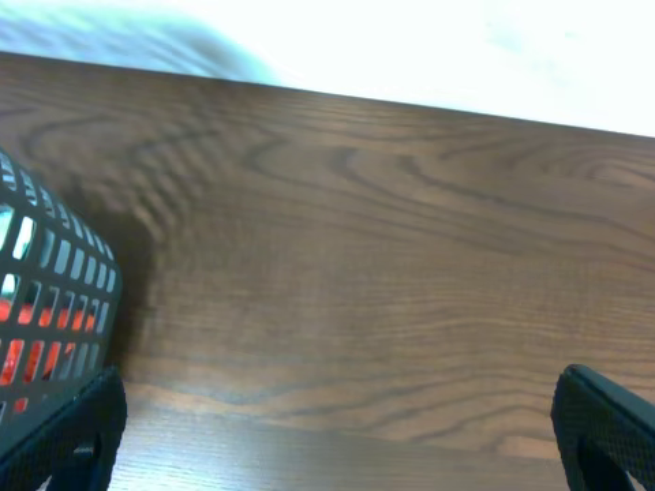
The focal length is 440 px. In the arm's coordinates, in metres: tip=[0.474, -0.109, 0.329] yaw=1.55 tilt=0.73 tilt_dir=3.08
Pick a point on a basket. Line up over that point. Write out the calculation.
Basket: at (17, 280)
Spot straight below the gripper: (329, 388)
Error right in the image ≈ -0.183 m
Error up in the image ≈ 0.059 m
Image right, in the arm's axes = (cos(yaw), sin(yaw)) = (cos(1.55), sin(1.55)) = (0.021, 1.000)
Image up, in the arm's axes = (-sin(yaw), cos(yaw)) = (-1.000, 0.021)
Move = error right · image right + error up · image up = -0.183 · (0.021, 1.000) + 0.059 · (-1.000, 0.021) = (-0.063, -0.182) m
New position = tip + move = (0.474, -0.109) + (-0.063, -0.182) = (0.411, -0.291) m
Length of the move = √((-0.063)² + (-0.182)²) = 0.193 m
Lined up before moving (within 0.02 m)? 0.193 ≥ 0.02, so no
